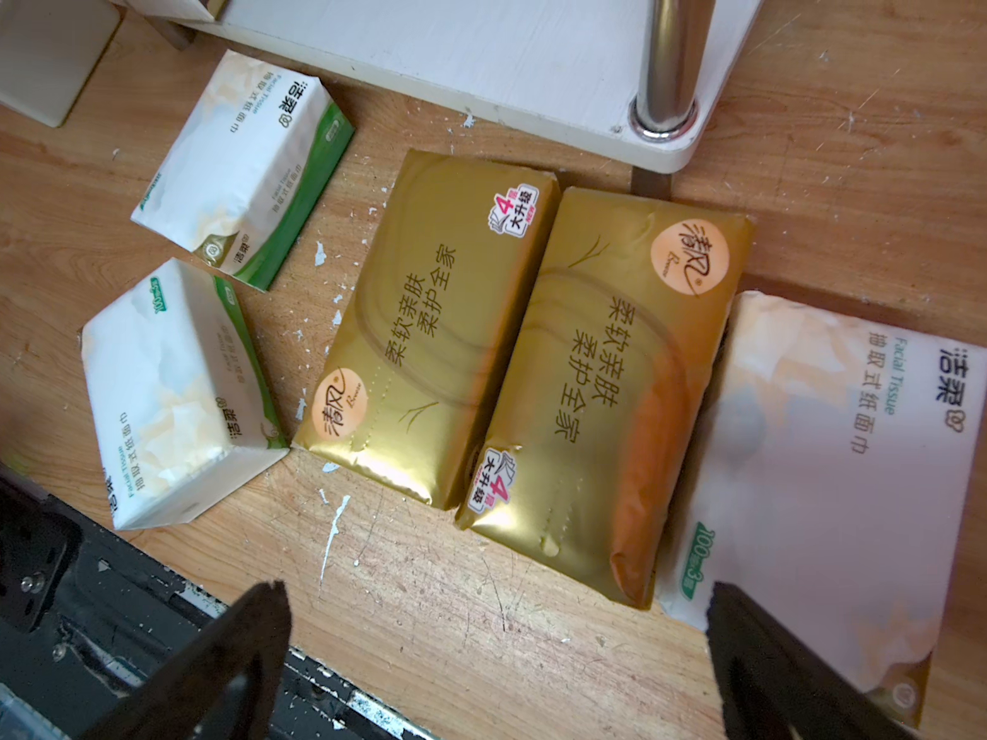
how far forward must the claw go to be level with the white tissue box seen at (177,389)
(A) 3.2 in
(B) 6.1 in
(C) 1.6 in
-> (B)
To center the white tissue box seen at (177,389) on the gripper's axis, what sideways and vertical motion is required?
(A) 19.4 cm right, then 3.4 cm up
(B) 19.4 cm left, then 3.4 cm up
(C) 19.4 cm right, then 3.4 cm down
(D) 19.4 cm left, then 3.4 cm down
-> (D)
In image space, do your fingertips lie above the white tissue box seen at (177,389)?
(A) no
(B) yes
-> (A)
